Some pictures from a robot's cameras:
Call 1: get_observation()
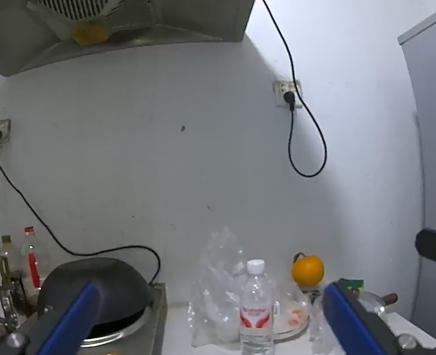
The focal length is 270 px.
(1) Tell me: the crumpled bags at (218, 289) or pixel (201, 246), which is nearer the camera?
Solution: The crumpled bags at (218, 289)
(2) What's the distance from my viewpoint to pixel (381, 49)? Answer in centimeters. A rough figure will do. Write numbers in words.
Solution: Eighty-four centimetres
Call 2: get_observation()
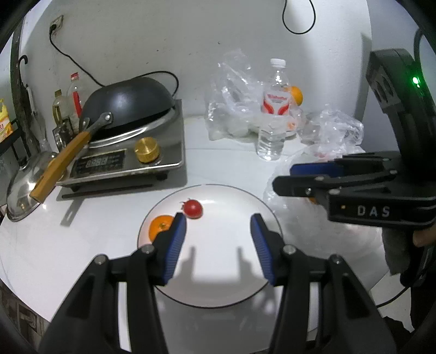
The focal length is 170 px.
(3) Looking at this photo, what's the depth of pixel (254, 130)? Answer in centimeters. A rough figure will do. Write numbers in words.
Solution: Forty-four centimetres
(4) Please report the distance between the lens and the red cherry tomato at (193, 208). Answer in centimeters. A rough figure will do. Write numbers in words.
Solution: Twenty-two centimetres
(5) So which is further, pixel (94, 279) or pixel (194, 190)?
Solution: Pixel (194, 190)
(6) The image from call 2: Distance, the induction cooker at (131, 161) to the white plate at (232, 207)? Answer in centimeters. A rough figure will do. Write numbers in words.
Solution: Eighteen centimetres
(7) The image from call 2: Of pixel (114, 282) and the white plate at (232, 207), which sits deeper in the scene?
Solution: The white plate at (232, 207)
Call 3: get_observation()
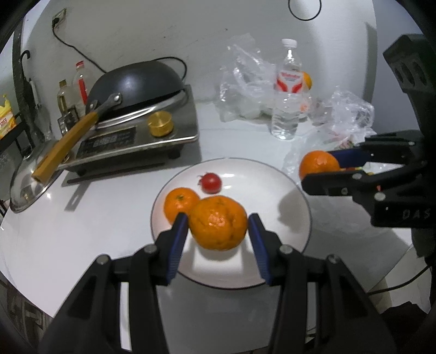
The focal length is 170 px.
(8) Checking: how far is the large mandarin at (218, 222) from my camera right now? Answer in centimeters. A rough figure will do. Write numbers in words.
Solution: Ten centimetres
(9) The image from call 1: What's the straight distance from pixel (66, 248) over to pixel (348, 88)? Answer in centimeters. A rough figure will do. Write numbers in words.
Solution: One hundred eight centimetres
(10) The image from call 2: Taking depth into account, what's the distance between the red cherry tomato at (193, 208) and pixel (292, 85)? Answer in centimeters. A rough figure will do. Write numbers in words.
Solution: Sixty-eight centimetres
